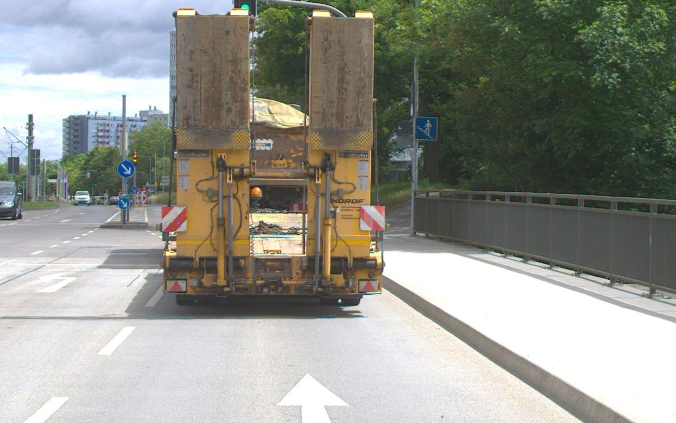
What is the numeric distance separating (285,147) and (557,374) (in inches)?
690

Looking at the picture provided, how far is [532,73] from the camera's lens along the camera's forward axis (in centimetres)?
3563

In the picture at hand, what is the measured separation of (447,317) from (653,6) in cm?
1732

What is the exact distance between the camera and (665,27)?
3350 centimetres

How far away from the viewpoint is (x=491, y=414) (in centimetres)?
1138

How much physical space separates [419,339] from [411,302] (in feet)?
16.2

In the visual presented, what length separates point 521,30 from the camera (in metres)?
34.3

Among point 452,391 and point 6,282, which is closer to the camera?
point 452,391

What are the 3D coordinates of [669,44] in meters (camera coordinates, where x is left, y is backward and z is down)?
(-6.67, -33.69, -3.33)

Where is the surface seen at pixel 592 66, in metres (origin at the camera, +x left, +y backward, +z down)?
(-5.25, -34.57, -2.96)

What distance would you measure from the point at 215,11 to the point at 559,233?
423 inches

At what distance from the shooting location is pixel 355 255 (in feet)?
61.9

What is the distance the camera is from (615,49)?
33.5 metres

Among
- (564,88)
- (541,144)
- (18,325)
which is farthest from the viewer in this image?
(541,144)

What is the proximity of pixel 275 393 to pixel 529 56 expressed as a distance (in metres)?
25.8

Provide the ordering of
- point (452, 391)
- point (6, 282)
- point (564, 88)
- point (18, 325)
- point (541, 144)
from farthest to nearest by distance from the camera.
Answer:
1. point (541, 144)
2. point (564, 88)
3. point (6, 282)
4. point (18, 325)
5. point (452, 391)

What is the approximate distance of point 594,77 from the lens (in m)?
34.5

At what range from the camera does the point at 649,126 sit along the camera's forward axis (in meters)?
35.3

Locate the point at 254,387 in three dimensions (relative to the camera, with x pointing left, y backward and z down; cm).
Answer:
(64, -1288, 135)

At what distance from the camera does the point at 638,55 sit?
3381cm

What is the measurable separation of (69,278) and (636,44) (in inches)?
513

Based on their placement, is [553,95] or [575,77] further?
[553,95]

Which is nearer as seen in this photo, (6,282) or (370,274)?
(370,274)
